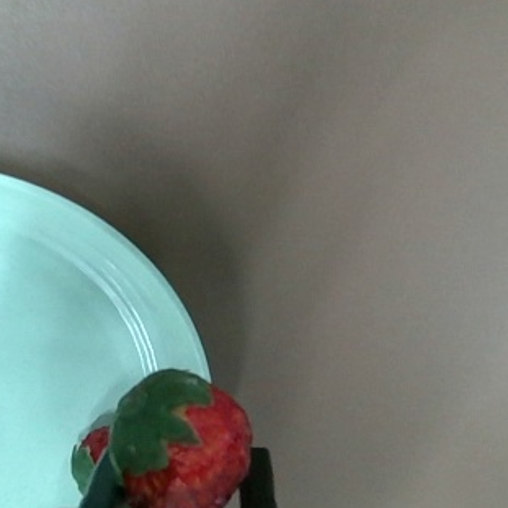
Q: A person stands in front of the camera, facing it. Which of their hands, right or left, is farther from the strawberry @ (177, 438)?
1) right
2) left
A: 2)
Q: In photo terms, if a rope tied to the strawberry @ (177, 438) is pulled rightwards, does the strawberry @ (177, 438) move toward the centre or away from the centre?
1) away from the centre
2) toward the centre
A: 2)
